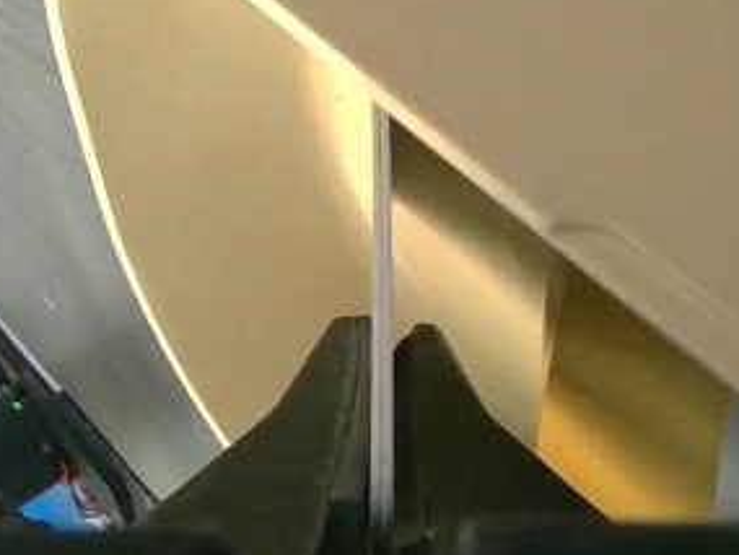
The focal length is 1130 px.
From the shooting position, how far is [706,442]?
0.128 metres

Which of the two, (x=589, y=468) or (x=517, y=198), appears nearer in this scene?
(x=517, y=198)

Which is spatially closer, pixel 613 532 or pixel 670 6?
pixel 613 532

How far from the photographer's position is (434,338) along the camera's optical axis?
0.136 m

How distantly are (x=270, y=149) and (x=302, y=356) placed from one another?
34 millimetres

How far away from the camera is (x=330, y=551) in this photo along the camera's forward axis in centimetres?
7.6

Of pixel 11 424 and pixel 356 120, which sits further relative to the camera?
pixel 11 424

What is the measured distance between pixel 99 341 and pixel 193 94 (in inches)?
12.88

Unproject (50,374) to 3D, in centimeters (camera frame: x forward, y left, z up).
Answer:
(63.7, 17.8, -5.4)

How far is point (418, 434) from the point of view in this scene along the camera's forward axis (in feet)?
0.334

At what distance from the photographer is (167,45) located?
5.57 inches

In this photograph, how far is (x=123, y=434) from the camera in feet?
1.746

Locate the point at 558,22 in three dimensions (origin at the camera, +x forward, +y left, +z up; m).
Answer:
(0.084, -0.015, 0.020)

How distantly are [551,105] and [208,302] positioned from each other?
0.099 metres

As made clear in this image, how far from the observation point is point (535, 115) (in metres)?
0.077

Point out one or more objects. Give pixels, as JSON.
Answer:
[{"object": "thin credit card", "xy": [382, 221]}]

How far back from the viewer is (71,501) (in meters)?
0.675

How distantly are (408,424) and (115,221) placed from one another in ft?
0.222
